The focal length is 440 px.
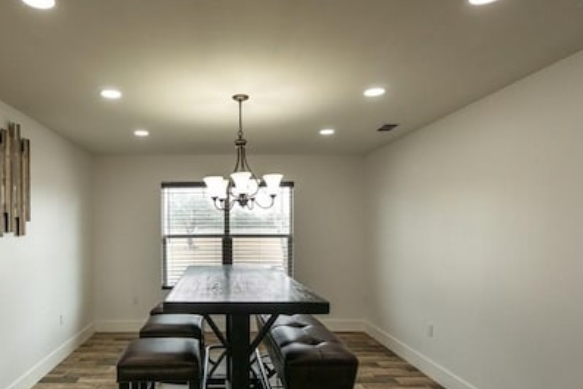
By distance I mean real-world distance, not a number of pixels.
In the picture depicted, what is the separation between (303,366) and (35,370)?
2.66 metres

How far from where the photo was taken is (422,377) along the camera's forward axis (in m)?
4.08

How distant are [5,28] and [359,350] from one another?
14.5 feet

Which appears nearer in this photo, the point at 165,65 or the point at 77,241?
the point at 165,65

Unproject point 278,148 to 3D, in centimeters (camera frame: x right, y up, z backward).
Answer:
(-19, 53, -535)

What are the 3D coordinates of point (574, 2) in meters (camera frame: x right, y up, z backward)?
(1.16, 0.79, -2.16)

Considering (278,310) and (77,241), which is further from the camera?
(77,241)

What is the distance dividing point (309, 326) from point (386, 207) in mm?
2653

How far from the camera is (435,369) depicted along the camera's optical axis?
13.2 ft

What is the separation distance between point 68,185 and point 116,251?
1226 mm

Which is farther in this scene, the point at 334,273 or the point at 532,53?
the point at 334,273

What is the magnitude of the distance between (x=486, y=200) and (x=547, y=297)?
0.85m

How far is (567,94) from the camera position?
111 inches

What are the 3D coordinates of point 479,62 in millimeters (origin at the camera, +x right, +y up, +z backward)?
(1046, 738, -2815)

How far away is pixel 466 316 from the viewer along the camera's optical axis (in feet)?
11.9

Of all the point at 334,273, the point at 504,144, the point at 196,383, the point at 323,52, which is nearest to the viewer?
the point at 196,383

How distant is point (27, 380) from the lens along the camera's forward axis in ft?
10.6

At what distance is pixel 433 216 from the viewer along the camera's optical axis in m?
4.21

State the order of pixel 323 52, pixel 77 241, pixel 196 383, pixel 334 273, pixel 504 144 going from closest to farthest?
1. pixel 196 383
2. pixel 323 52
3. pixel 504 144
4. pixel 77 241
5. pixel 334 273

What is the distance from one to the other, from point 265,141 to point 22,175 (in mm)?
2481

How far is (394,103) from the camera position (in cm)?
361

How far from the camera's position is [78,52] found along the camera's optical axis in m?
2.28

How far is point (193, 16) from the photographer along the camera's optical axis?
201cm
